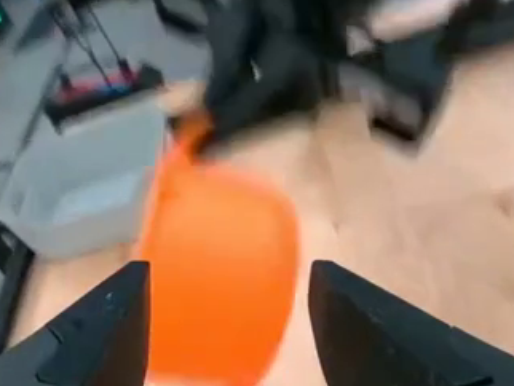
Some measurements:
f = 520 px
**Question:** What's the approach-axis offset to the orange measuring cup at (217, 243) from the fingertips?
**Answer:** ~0.067 m

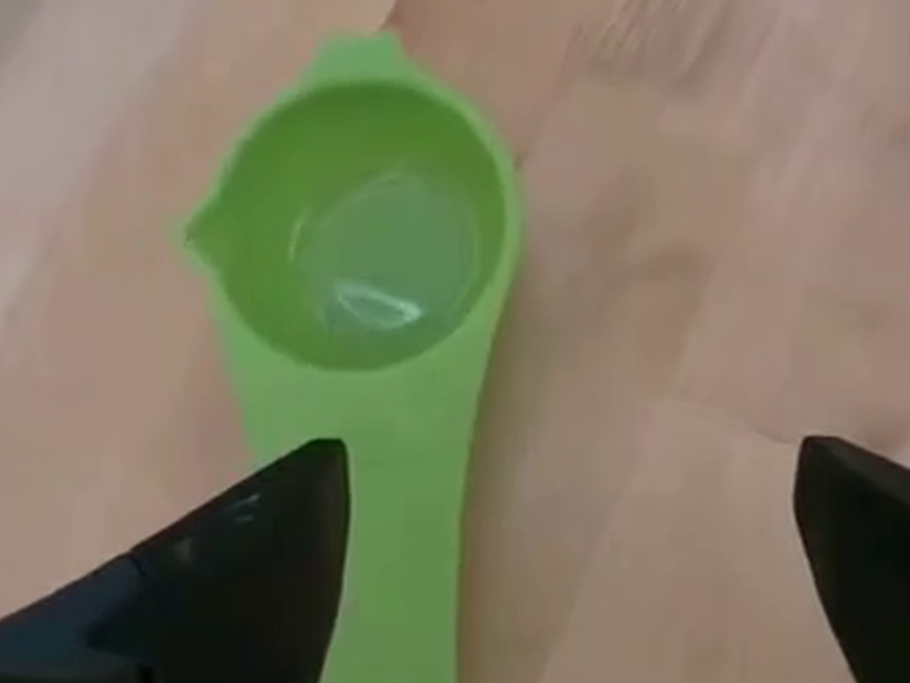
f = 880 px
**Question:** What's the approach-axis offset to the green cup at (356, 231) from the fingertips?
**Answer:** ~0.075 m

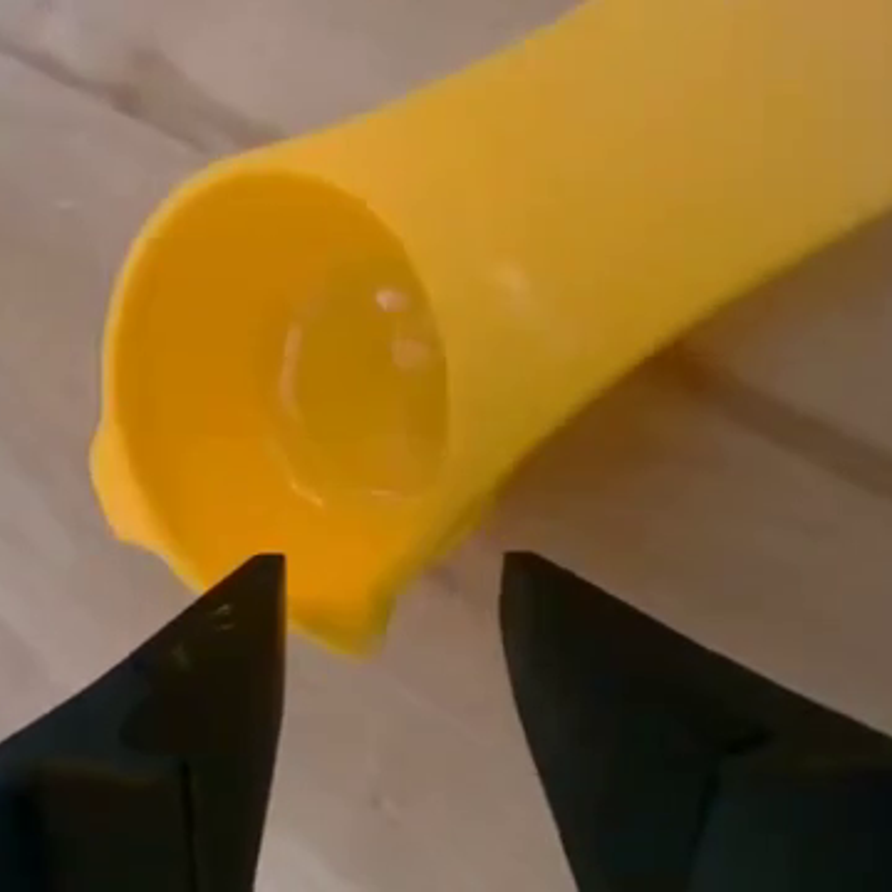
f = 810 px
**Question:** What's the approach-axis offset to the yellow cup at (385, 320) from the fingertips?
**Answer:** ~0.026 m

